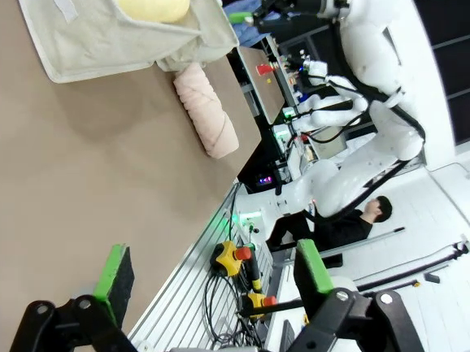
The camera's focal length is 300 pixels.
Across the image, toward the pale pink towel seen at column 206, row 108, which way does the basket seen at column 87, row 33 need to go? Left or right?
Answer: right
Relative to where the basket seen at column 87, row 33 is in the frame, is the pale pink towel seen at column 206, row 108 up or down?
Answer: down
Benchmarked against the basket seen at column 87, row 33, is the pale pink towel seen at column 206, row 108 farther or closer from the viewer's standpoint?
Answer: farther
